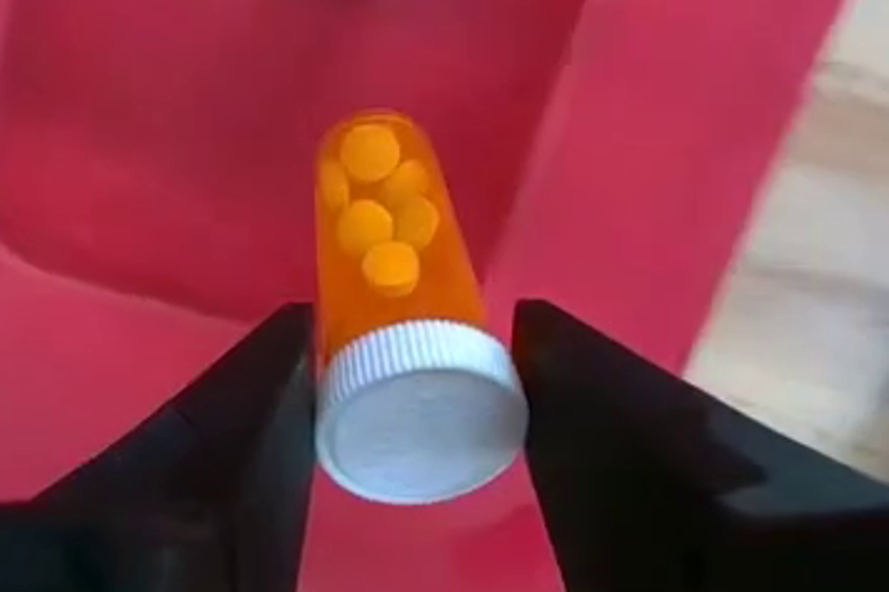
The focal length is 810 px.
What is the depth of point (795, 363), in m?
0.18
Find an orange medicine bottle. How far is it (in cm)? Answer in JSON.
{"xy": [423, 405], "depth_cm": 9.2}
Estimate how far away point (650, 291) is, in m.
0.18
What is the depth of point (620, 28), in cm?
16.3
